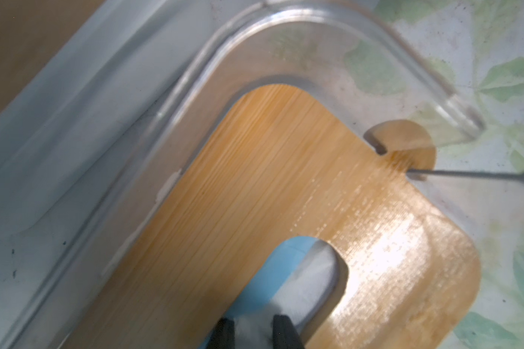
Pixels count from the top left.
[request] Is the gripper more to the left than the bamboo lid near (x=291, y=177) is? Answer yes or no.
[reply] yes
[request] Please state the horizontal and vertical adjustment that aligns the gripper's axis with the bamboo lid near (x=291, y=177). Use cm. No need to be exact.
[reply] right 1 centimeter; up 5 centimeters
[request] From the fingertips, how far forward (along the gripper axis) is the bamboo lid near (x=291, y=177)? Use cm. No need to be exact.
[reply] 2 centimeters
